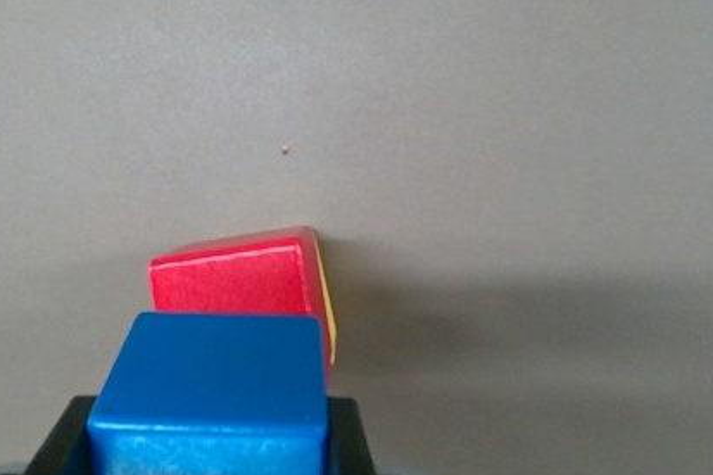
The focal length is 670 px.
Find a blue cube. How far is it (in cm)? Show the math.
Position in the image: (209, 455)
Opposite edges: (92, 458), (325, 458)
Span in pixels = 325 - 92 = 233 px
True span ~ 4.6 cm
Distance = focal length * true span / span in pixels = 670 * 4.6 / 233 = 13.2 cm
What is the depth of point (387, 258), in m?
0.290
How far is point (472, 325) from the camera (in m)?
0.286
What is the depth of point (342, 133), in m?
0.290
